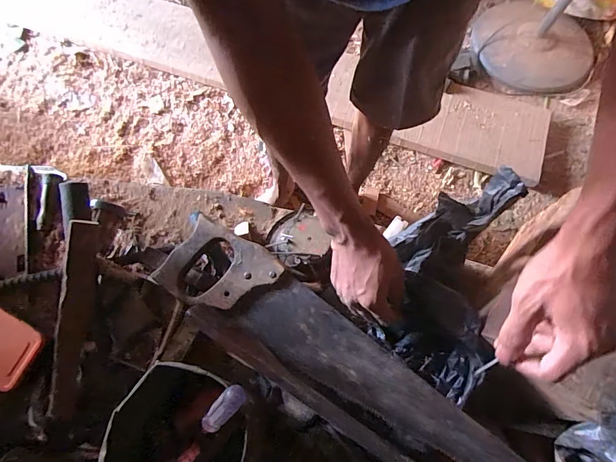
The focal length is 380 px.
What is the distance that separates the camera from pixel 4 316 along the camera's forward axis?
518 mm

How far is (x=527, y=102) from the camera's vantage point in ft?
4.102

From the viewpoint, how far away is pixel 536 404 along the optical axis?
0.611 metres

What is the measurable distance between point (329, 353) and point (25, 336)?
0.414 meters

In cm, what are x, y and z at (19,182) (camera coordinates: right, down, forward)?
(-51.8, -8.7, 67.3)

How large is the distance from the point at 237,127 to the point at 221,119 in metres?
0.063

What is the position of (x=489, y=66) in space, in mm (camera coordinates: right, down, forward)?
(611, -556, 1293)

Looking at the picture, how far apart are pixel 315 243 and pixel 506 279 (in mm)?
245

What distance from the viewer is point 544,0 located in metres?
1.279

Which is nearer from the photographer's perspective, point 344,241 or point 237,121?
point 344,241

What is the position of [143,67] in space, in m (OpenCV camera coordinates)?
(-0.577, -0.571, 1.318)

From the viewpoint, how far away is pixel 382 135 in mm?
856

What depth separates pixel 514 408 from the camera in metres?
0.632

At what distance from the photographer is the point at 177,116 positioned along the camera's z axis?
1.262 m

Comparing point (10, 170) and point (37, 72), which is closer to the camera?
point (10, 170)

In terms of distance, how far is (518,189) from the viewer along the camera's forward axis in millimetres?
412

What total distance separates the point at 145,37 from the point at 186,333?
1240 mm

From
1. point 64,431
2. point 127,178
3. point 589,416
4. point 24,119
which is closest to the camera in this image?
point 589,416

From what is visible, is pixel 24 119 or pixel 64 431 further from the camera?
pixel 24 119

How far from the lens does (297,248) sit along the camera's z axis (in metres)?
0.536

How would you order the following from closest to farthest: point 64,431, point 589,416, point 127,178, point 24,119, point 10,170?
point 589,416, point 64,431, point 10,170, point 127,178, point 24,119

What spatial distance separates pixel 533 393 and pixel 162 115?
1254 mm

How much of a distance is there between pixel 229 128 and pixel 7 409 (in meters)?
0.954
